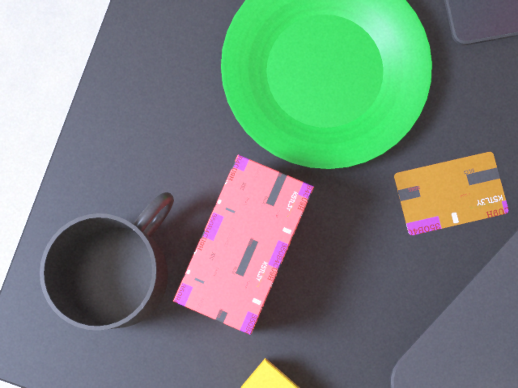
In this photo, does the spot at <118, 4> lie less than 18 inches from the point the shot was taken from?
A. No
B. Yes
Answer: A.
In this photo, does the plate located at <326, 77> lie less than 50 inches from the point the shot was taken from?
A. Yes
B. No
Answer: A.
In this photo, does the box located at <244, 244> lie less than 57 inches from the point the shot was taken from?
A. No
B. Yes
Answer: B.
